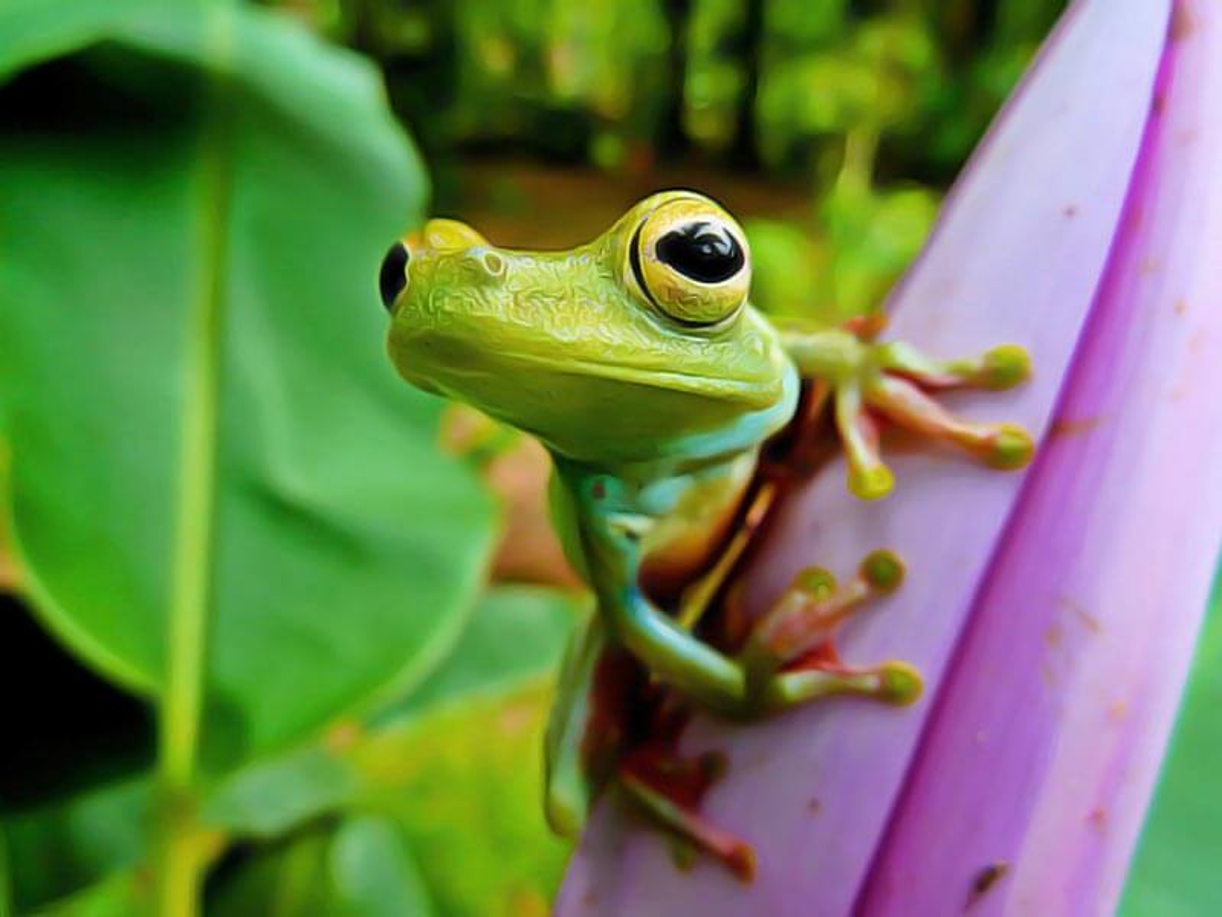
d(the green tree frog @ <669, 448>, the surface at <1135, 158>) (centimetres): 2.4
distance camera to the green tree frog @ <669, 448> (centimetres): 9.3
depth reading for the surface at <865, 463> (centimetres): 8.9
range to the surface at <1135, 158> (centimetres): 8.7
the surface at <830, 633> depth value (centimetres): 8.9
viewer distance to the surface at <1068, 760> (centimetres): 8.3
